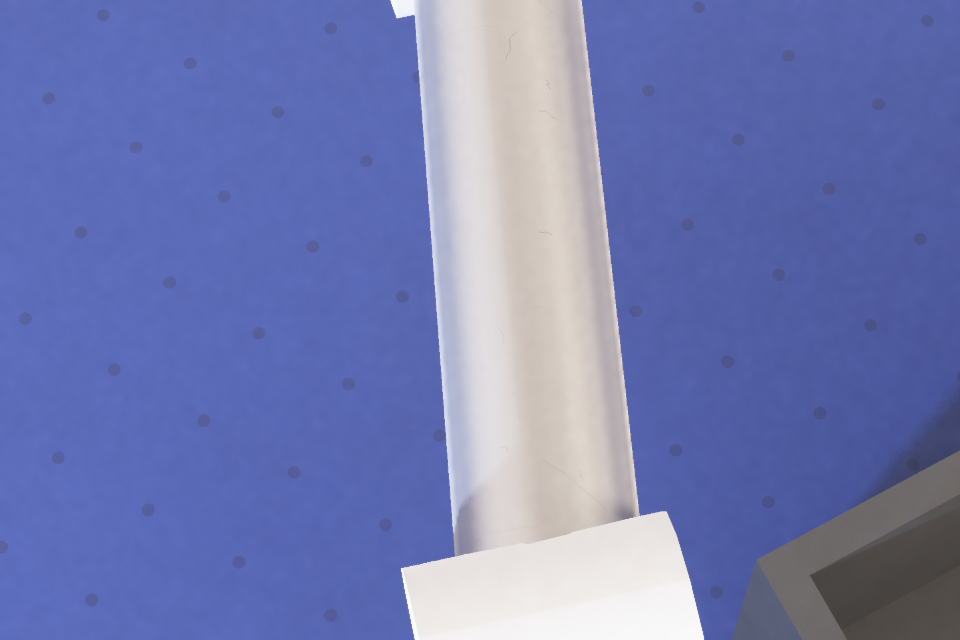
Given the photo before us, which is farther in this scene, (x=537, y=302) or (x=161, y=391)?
(x=161, y=391)

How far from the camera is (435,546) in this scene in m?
1.40

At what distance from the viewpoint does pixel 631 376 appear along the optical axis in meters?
1.41

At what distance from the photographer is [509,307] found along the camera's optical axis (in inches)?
34.92

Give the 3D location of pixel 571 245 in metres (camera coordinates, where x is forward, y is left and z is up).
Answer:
(0.902, -0.023, 0.019)

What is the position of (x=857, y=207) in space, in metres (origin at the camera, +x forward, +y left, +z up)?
(1.433, -0.151, 0.045)

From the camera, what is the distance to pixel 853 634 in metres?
1.38

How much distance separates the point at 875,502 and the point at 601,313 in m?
0.35

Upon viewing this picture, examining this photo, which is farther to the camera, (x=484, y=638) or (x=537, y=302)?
(x=537, y=302)

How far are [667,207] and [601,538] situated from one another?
60.2 centimetres

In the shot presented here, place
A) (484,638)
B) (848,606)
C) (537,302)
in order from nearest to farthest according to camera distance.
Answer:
(484,638)
(537,302)
(848,606)

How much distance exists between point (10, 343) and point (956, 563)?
38.2cm

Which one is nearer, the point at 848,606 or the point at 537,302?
the point at 537,302

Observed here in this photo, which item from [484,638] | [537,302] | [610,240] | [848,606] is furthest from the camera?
[610,240]

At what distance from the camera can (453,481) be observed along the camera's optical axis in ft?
2.88

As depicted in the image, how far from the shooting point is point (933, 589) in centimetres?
138.6

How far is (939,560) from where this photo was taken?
134.6 cm

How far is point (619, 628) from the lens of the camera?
0.82 m

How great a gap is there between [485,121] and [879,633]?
0.51 meters

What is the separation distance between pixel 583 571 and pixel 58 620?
23.23 inches

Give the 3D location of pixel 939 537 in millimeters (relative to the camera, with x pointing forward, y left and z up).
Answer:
(1293, -166, -79)

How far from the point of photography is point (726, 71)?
1.45 meters

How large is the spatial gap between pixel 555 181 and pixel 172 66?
0.56 meters
